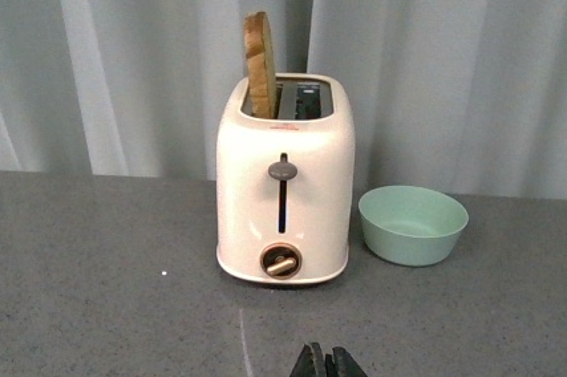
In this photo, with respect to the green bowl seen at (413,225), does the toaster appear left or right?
left
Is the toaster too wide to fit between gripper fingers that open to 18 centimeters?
no
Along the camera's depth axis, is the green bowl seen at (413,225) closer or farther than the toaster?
farther
